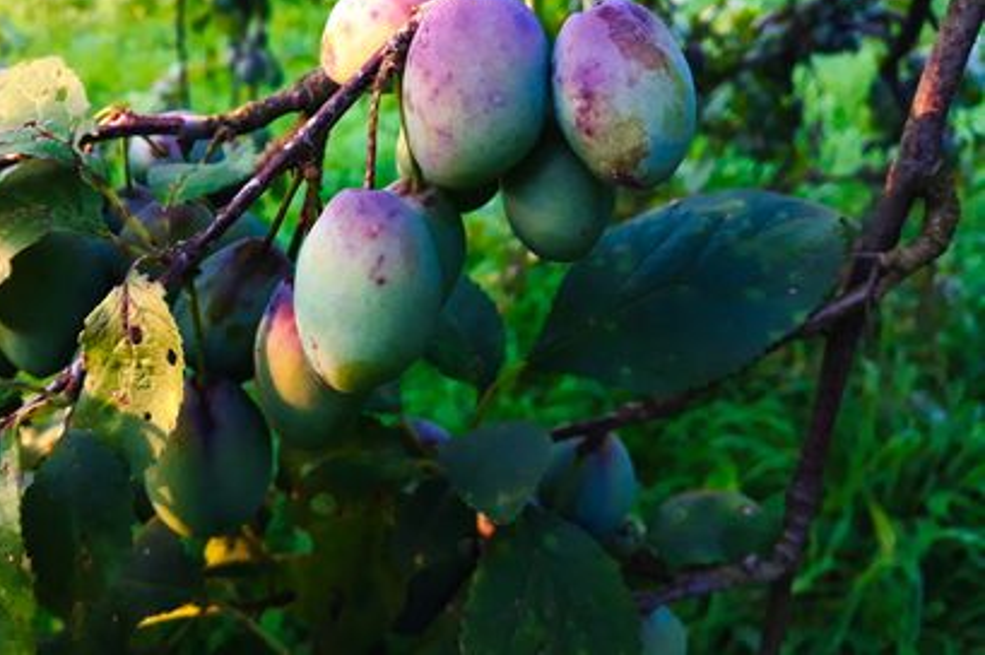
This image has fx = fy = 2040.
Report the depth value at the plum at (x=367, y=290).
The plum at (x=367, y=290) sits about 0.39 metres away.
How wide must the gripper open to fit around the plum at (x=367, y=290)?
Just about 0.03 metres.
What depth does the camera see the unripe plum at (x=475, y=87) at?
Its depth is about 0.38 metres.
